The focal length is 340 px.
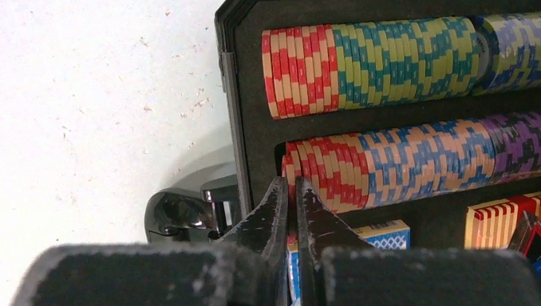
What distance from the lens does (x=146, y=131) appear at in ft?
0.66

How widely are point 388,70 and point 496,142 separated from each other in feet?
0.23

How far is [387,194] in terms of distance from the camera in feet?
0.52

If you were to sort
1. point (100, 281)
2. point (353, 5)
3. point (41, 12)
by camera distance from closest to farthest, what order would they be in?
point (100, 281), point (353, 5), point (41, 12)

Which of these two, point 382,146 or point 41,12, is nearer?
point 382,146

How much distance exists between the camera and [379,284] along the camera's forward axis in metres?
0.03

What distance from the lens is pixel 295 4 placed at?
0.476 feet

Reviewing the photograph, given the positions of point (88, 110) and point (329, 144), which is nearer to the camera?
point (329, 144)

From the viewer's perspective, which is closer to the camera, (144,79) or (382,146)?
(382,146)

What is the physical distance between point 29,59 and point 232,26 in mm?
115

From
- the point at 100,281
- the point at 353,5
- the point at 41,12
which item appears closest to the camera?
the point at 100,281

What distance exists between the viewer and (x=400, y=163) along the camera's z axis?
155 millimetres

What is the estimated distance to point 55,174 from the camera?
0.20 m

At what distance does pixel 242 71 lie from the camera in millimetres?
150

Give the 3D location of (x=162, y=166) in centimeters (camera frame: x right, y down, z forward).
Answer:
(-6.4, 0.8, 20.9)

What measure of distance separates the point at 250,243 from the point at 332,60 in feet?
0.29

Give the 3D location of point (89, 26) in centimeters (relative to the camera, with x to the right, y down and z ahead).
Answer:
(-9.4, -6.6, 18.2)

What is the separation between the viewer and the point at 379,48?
0.14 m

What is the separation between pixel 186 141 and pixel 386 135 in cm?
11.5

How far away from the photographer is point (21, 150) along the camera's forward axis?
0.642 ft

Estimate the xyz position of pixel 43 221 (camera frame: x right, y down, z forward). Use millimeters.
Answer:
(-132, 40, 209)

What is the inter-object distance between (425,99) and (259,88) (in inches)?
3.13

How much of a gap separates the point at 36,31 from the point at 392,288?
21.1cm
